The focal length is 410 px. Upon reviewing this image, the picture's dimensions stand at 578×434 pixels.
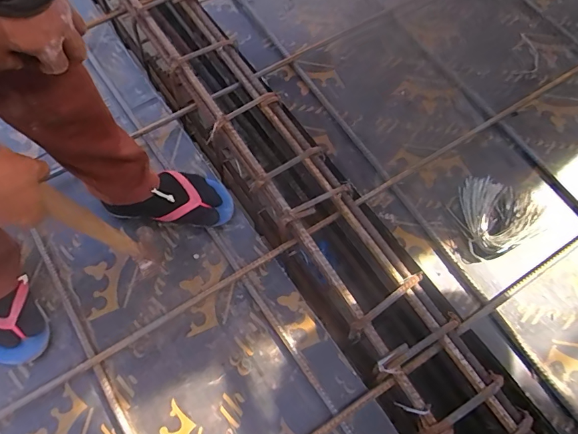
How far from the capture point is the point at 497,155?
81.1cm

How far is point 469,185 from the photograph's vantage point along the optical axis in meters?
0.784

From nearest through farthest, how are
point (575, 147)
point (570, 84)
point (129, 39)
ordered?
point (575, 147) < point (570, 84) < point (129, 39)

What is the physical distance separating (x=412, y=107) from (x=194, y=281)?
0.575m

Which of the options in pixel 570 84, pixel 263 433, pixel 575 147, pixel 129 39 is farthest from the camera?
pixel 129 39

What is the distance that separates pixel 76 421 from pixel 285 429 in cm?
32.7

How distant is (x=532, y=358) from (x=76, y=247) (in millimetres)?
815

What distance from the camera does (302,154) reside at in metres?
0.783

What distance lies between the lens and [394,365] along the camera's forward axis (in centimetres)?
63.5

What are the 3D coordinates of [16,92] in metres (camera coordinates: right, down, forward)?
(-0.322, -0.147, 0.484)

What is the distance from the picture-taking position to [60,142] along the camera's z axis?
0.572m

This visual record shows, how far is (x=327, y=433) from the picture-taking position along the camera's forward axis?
0.623 meters

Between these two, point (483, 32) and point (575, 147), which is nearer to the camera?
point (575, 147)

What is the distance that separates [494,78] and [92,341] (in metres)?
0.976

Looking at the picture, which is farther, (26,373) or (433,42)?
(433,42)

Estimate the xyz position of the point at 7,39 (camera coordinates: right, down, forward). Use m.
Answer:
(-0.261, -0.164, 0.379)

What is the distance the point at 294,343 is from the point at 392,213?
11.87 inches

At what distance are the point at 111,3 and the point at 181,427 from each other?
3.191 feet

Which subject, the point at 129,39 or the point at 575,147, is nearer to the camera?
the point at 575,147

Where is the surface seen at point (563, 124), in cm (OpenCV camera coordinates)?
(56.0, -19.0, 83.3)

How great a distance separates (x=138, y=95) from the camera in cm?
88.6

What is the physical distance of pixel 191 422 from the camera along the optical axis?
63.9 centimetres

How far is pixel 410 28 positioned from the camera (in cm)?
96.8
